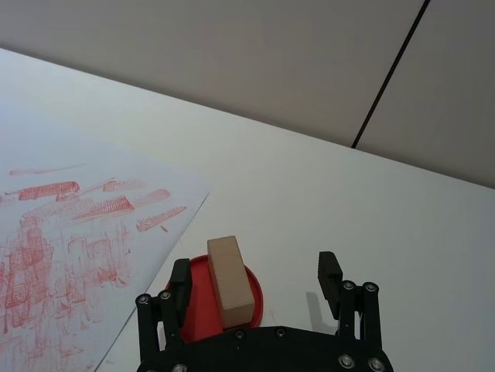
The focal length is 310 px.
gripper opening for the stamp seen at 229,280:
19 millimetres
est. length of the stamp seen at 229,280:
52 millimetres
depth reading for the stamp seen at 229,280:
170 millimetres
